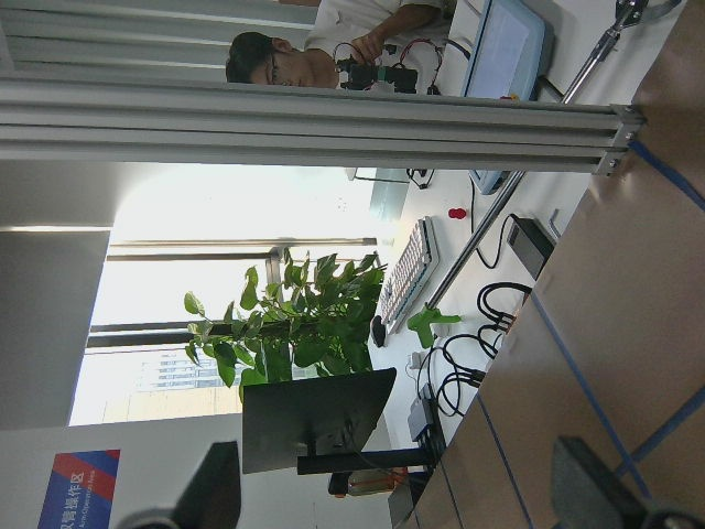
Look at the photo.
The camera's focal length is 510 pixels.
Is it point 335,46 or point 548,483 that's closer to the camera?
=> It's point 548,483.
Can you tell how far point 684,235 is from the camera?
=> Close to 0.447 m.
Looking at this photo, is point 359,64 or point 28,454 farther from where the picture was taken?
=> Point 28,454, I'd say.
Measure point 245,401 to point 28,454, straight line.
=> approx 2.076 m
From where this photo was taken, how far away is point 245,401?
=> About 1.023 m.
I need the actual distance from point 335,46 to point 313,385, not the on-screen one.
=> About 0.921 m.
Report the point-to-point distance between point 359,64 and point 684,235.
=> Around 0.877 m.
